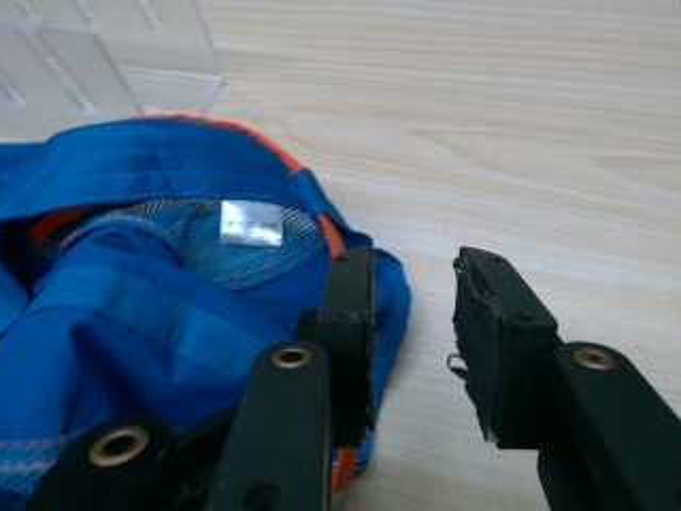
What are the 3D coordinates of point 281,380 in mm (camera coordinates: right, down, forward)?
(-8, 18, 66)

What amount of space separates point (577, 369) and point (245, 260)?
5.85 inches

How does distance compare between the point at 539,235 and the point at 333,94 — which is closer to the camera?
the point at 539,235

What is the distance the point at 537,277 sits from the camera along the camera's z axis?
175 millimetres

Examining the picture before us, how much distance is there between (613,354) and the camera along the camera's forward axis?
2.67 inches

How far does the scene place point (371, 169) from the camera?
0.216 metres

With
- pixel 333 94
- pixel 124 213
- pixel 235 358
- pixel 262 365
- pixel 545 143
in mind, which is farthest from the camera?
pixel 333 94

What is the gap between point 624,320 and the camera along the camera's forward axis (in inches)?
6.38

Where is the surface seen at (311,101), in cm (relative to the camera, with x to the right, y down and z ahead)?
(-1.5, -8.2, 24.7)

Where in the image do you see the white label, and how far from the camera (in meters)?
[252,224], 0.196 meters

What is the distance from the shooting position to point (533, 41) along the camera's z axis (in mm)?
254

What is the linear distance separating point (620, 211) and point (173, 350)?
7.04 inches

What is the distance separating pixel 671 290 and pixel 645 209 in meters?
0.039

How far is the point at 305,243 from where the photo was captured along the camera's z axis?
0.194m

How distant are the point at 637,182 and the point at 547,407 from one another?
0.166 meters

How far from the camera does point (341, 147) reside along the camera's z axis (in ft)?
0.741

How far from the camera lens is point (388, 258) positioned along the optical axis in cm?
17.5

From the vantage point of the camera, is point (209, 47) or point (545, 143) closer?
point (545, 143)
